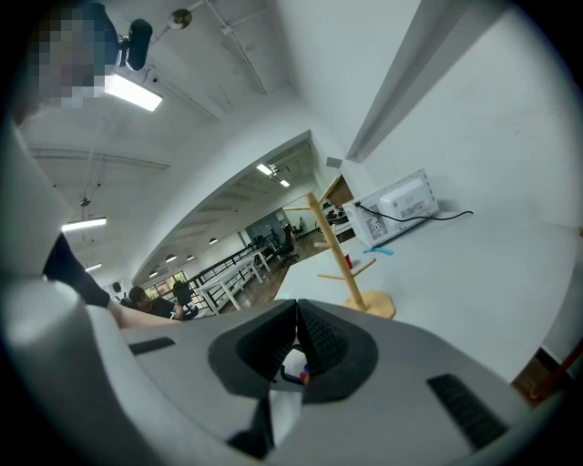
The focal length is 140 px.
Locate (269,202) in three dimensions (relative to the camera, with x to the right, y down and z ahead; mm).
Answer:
(-1098, -1107, 5204)

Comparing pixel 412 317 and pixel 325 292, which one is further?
pixel 325 292

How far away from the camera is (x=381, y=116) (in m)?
0.74

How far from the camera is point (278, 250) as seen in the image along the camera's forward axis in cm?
414.5

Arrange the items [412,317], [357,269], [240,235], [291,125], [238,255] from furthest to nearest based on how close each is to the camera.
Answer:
[240,235] → [238,255] → [291,125] → [357,269] → [412,317]

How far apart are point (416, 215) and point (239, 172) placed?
2205mm

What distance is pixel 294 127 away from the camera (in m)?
1.71

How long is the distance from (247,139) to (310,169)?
3.46 meters

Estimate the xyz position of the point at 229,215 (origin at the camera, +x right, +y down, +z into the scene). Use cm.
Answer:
(-239.5, -55.5, 451.6)

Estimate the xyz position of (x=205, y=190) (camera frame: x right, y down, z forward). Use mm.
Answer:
(-1585, -696, 2067)

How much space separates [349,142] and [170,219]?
3437 mm

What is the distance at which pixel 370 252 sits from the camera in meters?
0.62

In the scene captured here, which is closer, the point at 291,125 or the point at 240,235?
the point at 291,125

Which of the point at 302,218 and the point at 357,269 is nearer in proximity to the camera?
the point at 357,269

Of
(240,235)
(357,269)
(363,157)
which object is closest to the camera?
(357,269)

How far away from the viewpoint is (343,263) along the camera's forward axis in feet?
0.98

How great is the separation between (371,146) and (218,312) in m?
3.77

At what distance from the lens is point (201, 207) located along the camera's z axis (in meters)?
2.31

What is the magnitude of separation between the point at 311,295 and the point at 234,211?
4745 millimetres

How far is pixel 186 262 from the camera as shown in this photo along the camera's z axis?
4031 mm

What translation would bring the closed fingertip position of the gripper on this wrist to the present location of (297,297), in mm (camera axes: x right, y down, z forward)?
(6, 236, 463)

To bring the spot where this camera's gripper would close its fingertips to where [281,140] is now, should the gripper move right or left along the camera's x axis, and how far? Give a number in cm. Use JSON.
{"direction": "left", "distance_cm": 21.9}

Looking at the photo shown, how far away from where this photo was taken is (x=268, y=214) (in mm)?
4966

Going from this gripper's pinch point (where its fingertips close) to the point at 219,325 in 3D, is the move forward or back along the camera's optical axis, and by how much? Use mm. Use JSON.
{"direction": "back", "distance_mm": 49}

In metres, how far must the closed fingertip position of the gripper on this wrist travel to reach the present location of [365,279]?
0.44

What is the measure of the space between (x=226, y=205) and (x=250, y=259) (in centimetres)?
233.8

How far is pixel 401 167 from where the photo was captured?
87.2 centimetres
